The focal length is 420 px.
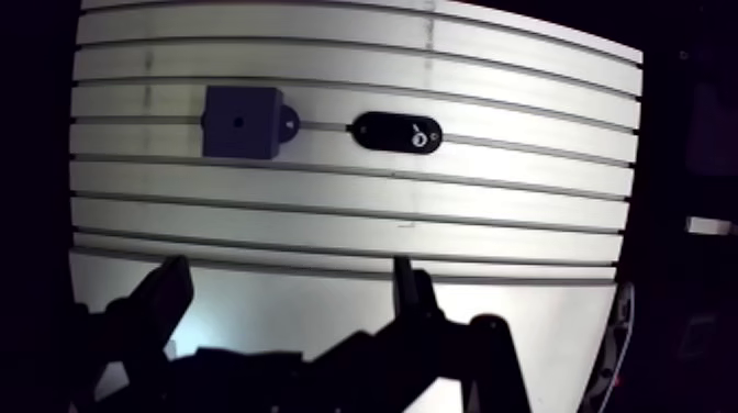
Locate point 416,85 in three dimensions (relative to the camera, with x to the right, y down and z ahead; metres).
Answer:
(0.062, -0.158, 0.481)

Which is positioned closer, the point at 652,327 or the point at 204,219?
the point at 204,219

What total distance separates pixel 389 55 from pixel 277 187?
0.206 metres

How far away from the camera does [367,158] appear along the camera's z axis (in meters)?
0.496

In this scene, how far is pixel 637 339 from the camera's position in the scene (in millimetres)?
1561

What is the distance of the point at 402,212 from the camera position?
0.517 m

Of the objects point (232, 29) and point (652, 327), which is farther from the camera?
point (652, 327)

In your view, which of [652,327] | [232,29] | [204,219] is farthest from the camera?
[652,327]

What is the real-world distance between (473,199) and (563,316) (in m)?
0.227

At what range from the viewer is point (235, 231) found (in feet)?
1.650

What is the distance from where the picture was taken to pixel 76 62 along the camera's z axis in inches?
17.24

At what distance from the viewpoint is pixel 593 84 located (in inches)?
19.50

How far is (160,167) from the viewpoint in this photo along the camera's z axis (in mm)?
480

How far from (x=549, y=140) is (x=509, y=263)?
17.2 cm

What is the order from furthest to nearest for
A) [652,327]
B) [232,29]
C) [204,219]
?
[652,327] → [204,219] → [232,29]

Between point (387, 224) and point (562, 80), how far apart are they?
30.5 centimetres

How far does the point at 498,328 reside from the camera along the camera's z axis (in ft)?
0.379

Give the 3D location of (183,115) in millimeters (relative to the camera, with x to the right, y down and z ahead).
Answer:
(-220, -124, 468)

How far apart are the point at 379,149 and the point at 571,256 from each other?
1.022 feet

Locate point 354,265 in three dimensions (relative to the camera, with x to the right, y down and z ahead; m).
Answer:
(-0.013, 0.059, 0.524)

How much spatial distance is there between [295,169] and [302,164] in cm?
1.0

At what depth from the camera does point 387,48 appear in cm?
47.6
